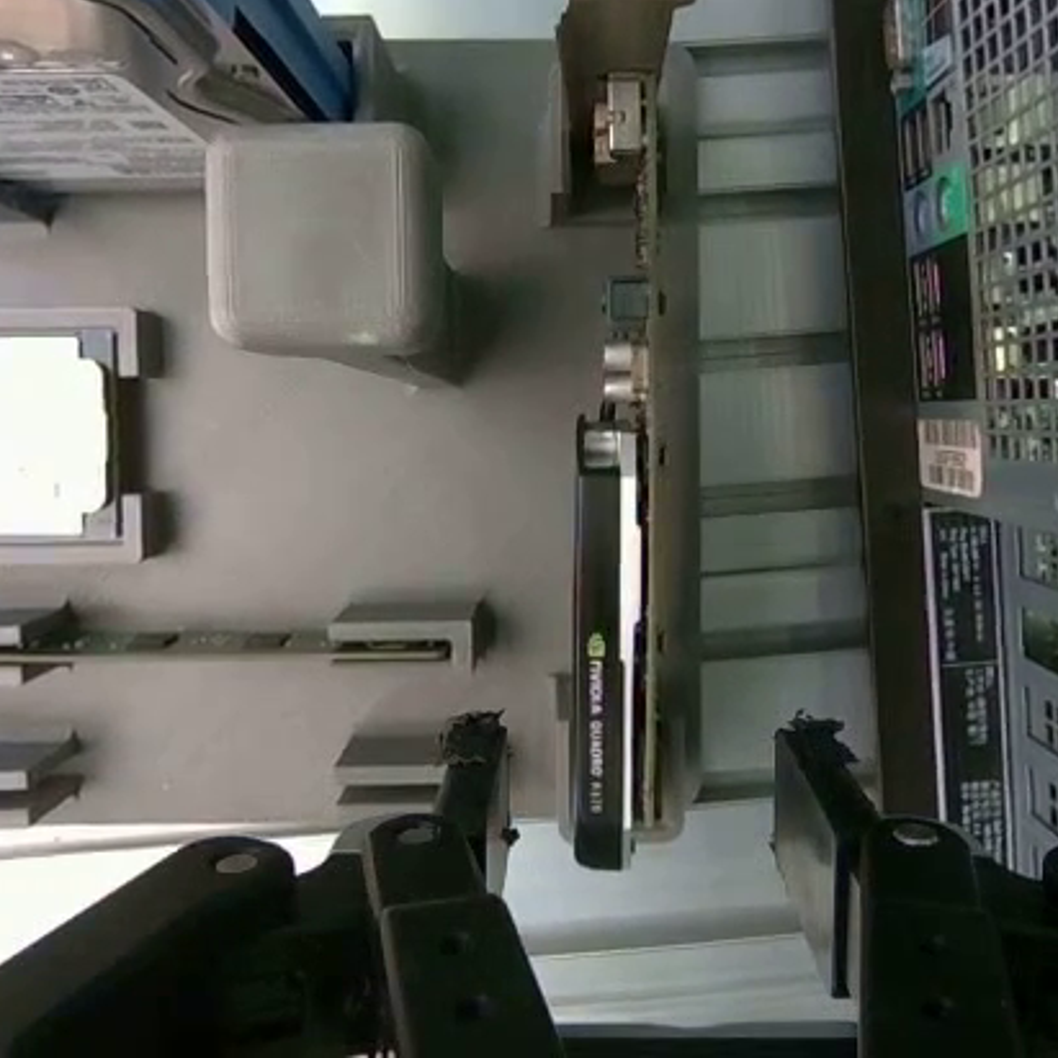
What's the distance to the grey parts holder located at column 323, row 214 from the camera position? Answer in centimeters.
13.0 cm.

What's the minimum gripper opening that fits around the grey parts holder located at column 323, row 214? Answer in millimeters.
30 mm.

